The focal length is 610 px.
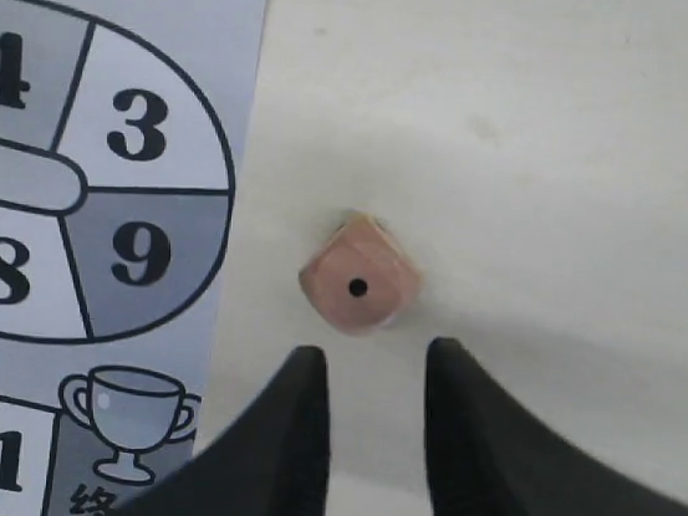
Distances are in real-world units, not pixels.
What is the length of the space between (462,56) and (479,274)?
6.9cm

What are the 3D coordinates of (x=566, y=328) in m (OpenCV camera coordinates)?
(0.074, 0.023, 0.203)

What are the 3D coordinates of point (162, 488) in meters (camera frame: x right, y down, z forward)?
(-0.020, 0.026, 0.070)

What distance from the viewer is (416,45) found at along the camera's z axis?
0.619 feet

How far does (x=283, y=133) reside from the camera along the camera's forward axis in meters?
0.195

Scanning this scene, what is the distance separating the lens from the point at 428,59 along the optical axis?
189 mm

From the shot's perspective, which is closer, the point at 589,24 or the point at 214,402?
the point at 589,24

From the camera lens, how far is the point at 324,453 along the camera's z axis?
0.359ft

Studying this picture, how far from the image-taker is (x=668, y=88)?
188mm

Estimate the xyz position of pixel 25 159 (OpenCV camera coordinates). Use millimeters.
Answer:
(-103, -32, 200)

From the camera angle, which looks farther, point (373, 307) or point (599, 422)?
point (599, 422)

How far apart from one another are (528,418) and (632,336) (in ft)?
0.444

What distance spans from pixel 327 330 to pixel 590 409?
0.092 metres

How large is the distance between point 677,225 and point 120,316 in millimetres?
184

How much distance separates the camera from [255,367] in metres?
0.211

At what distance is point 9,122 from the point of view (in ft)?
0.650

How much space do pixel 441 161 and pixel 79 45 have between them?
0.119 metres

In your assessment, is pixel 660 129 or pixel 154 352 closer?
pixel 660 129

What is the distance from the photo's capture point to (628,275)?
0.199m

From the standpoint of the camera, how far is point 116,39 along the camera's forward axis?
0.630ft
